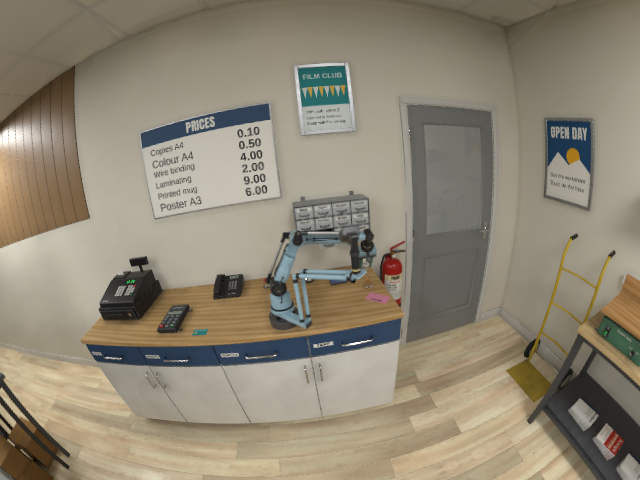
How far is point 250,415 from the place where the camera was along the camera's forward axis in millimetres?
1419

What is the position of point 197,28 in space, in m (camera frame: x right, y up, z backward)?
(-0.811, 1.400, -1.188)

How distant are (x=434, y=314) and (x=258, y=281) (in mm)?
1558

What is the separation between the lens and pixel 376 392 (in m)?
1.464

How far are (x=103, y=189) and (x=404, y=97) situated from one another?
2239 mm

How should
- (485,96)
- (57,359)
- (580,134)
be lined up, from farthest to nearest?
(57,359), (485,96), (580,134)

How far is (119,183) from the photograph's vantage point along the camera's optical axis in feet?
4.744

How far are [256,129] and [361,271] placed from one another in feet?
3.641

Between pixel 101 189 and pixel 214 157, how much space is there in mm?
970

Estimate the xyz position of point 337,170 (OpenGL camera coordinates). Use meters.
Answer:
(0.112, 0.445, -1.628)

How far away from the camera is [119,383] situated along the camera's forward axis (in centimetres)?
124.5

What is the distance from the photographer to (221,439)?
54.01 inches

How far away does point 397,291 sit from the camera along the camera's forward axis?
5.828 feet

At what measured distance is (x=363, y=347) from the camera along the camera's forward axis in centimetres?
132.2

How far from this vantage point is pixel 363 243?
4.190 ft

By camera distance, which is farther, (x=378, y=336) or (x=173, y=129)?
(x=173, y=129)

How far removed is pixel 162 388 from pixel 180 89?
6.351 ft

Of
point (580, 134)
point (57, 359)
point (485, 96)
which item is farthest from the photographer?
point (57, 359)

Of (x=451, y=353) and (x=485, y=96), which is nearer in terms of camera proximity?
(x=485, y=96)

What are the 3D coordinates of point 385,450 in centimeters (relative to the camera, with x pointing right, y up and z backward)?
(41.5, -133.3, -123.8)

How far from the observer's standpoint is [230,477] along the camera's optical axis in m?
1.088

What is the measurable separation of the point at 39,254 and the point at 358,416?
3.188 metres

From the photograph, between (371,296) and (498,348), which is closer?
(371,296)
